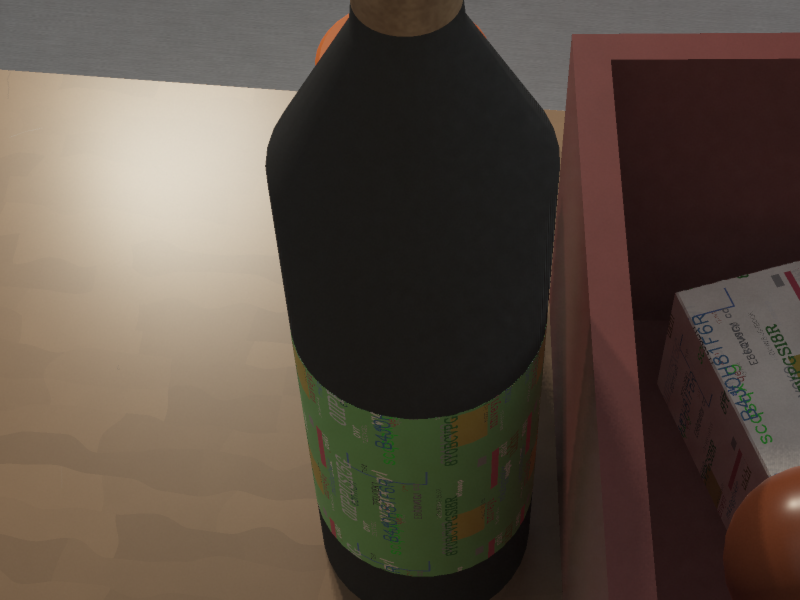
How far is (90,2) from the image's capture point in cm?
213.4

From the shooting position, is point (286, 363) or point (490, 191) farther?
point (286, 363)

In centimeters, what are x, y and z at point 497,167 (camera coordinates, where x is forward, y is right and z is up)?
(40.8, 2.7, 3.7)

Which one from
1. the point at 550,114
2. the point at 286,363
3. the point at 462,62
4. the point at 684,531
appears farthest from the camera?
the point at 550,114

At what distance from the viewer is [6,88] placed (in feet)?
2.586

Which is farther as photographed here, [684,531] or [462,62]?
[684,531]

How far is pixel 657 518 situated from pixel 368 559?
13.2cm

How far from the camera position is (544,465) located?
64.1cm

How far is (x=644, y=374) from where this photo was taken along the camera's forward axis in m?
0.664

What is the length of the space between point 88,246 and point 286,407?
0.457ft

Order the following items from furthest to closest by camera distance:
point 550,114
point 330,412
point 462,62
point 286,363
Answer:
point 550,114, point 286,363, point 330,412, point 462,62

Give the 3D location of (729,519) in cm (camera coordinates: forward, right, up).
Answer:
(60.9, 13.6, -9.1)

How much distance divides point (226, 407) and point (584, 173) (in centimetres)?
22.6

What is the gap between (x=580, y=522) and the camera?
0.516m

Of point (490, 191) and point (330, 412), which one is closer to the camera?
point (490, 191)

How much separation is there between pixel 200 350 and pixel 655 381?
209 mm

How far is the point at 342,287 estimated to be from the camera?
0.427 m

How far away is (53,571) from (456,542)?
182 mm

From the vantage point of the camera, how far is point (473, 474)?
0.512 m

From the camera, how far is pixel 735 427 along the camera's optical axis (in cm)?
57.4

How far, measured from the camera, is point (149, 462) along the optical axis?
2.125ft

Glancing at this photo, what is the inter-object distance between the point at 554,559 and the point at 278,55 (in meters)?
1.529

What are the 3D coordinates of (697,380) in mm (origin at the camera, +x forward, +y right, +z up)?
(605, 122, -33)
